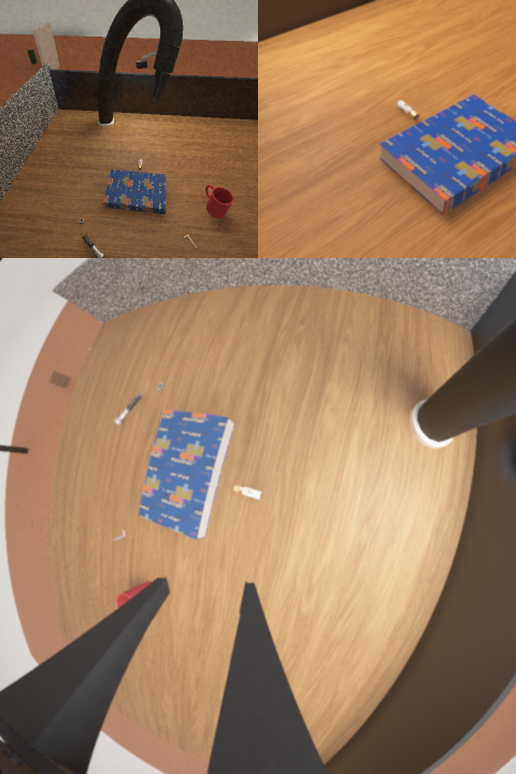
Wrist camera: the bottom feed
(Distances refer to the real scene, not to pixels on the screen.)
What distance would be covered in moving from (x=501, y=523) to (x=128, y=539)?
28.85 inches

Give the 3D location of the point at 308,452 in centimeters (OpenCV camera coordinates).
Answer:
(8.5, -11.0, 38.4)

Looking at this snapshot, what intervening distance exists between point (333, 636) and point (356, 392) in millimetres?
456

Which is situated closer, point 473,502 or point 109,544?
point 473,502

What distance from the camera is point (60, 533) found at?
2.019 feet

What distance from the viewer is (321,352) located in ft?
1.18

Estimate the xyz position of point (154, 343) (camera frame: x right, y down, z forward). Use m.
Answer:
(-0.289, -0.460, 0.466)

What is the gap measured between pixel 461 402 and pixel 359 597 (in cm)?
34.8

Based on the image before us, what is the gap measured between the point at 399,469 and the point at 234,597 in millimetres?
387

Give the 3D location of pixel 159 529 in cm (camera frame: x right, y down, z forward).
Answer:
(-21.4, 2.9, 47.7)

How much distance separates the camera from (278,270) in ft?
1.04

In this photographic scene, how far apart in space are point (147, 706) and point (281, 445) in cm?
94.2

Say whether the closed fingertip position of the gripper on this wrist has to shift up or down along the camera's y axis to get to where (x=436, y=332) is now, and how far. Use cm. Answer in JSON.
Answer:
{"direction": "up", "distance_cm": 43.8}

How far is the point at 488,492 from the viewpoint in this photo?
24.4 cm

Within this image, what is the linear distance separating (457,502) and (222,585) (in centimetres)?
48.0

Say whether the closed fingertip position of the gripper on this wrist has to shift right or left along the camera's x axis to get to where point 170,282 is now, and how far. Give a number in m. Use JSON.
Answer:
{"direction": "left", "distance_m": 0.230}

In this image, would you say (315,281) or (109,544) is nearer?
(315,281)

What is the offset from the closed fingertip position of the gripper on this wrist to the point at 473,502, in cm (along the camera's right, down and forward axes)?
(40.7, -6.1, 17.0)

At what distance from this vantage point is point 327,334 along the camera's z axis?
0.35 m

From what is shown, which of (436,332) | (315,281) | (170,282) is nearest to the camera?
(436,332)

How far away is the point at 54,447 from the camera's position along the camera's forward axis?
1631 mm

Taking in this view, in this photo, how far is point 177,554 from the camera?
46.8 centimetres

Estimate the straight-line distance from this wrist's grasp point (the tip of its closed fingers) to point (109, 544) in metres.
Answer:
0.56

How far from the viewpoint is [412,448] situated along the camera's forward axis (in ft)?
1.09

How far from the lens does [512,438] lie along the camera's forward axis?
7.19 inches

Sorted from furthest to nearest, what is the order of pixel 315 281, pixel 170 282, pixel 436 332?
pixel 170 282 > pixel 315 281 > pixel 436 332
